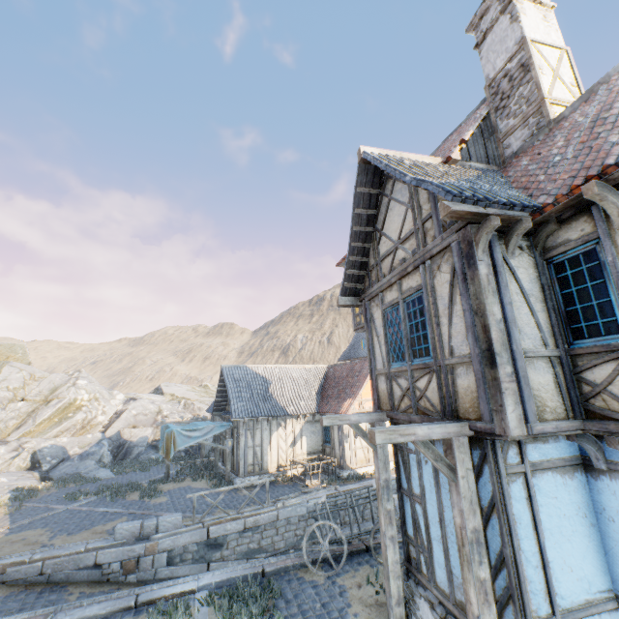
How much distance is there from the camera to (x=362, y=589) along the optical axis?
7.44 meters

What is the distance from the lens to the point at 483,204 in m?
4.22

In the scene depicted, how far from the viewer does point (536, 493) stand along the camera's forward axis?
14.5 ft

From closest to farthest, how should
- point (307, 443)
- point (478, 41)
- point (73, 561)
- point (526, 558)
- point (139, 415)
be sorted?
point (526, 558) → point (478, 41) → point (73, 561) → point (307, 443) → point (139, 415)

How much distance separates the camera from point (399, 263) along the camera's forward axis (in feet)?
21.6

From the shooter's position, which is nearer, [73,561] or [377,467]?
[377,467]

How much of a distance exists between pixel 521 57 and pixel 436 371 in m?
7.97

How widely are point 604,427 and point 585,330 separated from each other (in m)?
1.23

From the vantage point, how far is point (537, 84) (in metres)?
6.98

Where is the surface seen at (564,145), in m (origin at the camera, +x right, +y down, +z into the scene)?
(4.37, -2.81, 5.31)

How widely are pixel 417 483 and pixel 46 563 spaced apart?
456 inches

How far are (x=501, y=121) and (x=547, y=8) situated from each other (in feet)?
10.2

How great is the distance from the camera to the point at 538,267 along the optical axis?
4715mm

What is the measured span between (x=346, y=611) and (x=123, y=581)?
25.4ft

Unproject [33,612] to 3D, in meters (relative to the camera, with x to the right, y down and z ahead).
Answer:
(-6.31, 6.93, 7.07)

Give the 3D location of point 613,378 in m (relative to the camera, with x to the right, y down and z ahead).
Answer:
(3.78, 0.86, 3.84)

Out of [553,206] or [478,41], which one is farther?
[478,41]

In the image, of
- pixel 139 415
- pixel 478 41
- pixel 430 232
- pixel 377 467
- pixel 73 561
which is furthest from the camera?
pixel 139 415

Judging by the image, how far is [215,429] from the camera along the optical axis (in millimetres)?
16719

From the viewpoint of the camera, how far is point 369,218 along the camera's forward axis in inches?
307

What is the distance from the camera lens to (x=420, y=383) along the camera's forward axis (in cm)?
585

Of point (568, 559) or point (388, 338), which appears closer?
point (568, 559)

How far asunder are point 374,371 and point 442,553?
3.60 m
